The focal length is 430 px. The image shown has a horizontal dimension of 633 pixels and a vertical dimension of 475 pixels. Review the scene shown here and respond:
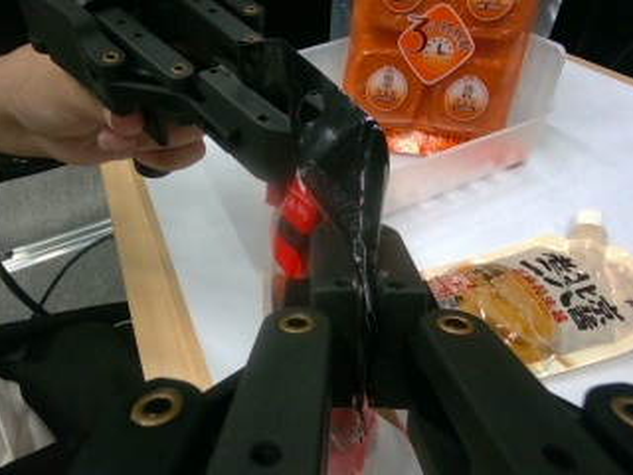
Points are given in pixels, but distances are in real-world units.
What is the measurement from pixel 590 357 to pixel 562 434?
23.3cm

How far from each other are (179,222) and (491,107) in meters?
0.284

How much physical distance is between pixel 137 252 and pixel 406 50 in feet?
0.929

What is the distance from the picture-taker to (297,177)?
0.114 m

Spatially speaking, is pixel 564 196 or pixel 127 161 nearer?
pixel 564 196

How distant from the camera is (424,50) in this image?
358 millimetres

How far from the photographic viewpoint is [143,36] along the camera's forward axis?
6.36 inches

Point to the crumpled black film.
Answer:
(345, 187)

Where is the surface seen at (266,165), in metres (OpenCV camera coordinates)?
(-0.017, -0.024, 0.141)

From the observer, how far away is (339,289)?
7.9 centimetres

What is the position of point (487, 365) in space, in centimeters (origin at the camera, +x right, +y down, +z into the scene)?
(2.5, 1.9, 6.3)

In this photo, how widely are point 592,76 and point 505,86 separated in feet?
0.643

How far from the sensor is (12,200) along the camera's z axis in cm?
150.9

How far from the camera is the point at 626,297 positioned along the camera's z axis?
10.41 inches

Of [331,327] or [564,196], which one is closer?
[331,327]

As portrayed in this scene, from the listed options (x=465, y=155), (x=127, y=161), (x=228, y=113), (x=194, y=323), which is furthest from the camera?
(x=127, y=161)

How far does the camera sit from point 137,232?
376 millimetres

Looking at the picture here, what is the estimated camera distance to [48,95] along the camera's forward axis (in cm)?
21.7
